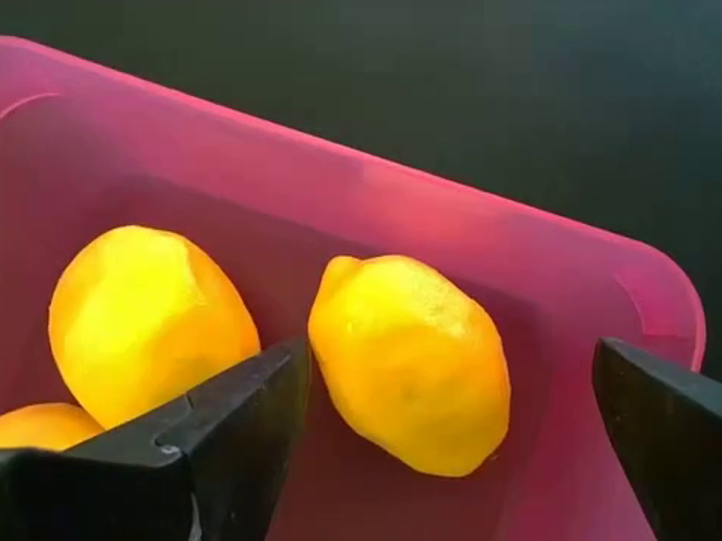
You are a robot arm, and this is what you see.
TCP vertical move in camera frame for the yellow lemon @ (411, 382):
Down
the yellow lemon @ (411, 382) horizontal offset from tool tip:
5 mm left
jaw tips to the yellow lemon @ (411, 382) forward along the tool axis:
10 mm
